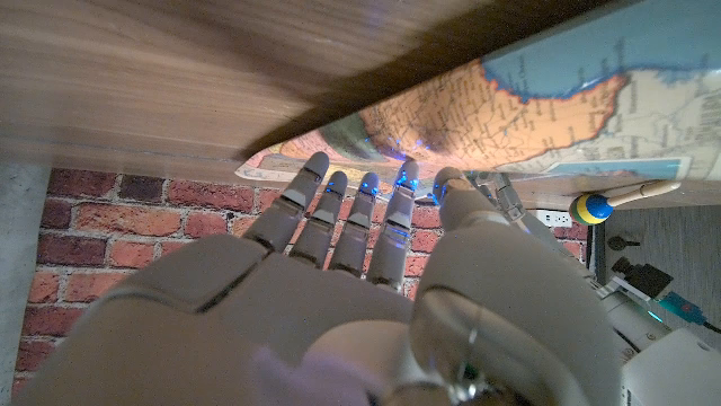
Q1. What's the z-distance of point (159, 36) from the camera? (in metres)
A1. 0.13 metres.

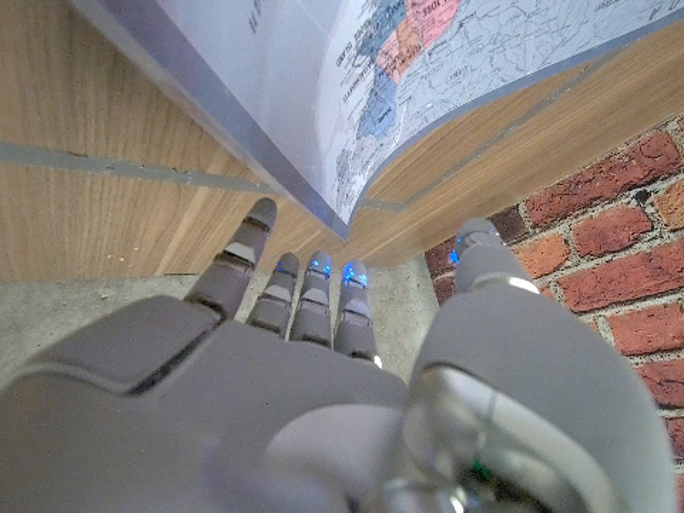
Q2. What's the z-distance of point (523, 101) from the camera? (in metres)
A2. 0.30 metres.

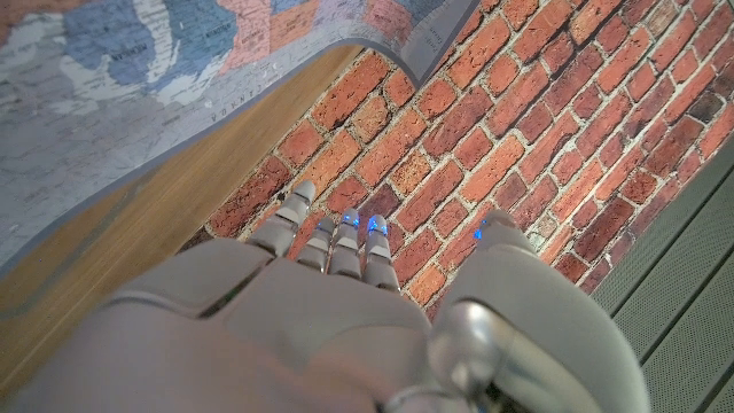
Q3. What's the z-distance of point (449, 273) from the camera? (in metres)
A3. 0.61 metres.

